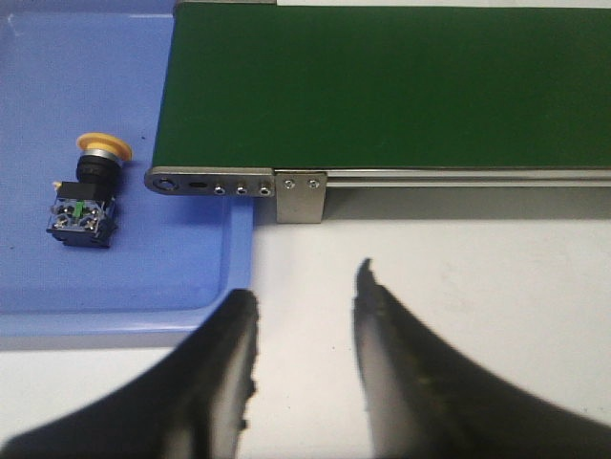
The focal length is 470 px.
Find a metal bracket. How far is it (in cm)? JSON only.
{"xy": [300, 190], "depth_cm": 31.0}
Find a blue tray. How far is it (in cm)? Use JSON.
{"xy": [83, 62], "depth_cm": 41.4}
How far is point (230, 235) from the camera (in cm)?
32.6
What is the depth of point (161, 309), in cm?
32.4
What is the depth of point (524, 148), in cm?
30.3
